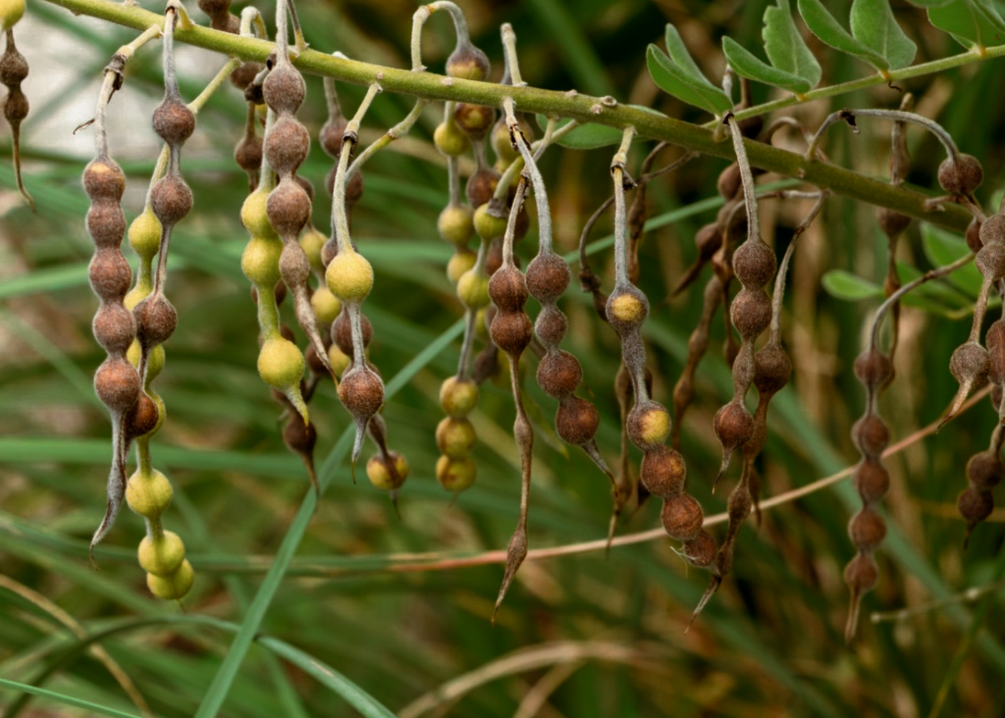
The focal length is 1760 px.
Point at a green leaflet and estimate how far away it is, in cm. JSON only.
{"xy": [762, 68], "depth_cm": 42.3}
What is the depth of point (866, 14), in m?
0.426
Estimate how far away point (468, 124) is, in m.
0.445
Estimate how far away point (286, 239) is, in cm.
39.6
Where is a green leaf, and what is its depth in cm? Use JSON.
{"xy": [585, 135], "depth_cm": 44.8}
